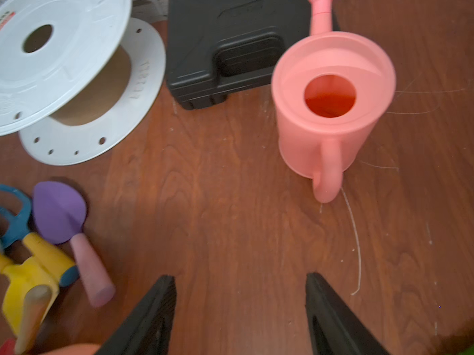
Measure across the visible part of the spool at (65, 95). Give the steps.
True size ≈ 30.7 cm
Edges: (7, 1), (100, 153)
Apparent size = sqrt((100 - 7)^2 + (153 - 1)^2) = 178 px
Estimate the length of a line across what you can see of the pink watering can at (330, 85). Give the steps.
True size ≈ 9.2 cm
Edges: (274, 68), (389, 104)
Apparent size = sqrt((389 - 274)^2 + (104 - 68)^2) = 121 px
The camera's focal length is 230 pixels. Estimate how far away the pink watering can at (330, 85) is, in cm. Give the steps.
Distance from the camera = focal length * true size / apparent size = 230 * 9.2 / 121 = 17.5 cm
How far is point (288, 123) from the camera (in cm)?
18.9
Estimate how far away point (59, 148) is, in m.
0.384
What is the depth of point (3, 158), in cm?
40.9
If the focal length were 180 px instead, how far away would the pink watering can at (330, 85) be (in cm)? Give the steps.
Distance from the camera = focal length * true size / apparent size = 180 * 9.2 / 121 = 13.7 cm
